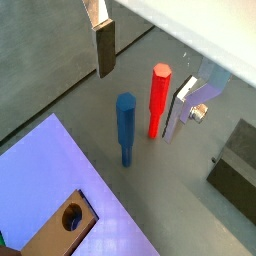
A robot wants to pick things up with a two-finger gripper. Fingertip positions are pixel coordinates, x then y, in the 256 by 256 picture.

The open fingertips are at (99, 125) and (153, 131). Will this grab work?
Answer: Yes

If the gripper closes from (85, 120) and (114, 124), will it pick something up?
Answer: No

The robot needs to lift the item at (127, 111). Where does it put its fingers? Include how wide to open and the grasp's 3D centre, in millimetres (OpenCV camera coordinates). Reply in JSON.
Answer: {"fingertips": [[108, 125], [144, 124]], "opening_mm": 43, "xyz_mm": [2, -4, 192]}

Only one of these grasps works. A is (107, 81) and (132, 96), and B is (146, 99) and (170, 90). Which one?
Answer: B

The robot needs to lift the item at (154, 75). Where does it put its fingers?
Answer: [[142, 91], [175, 98]]

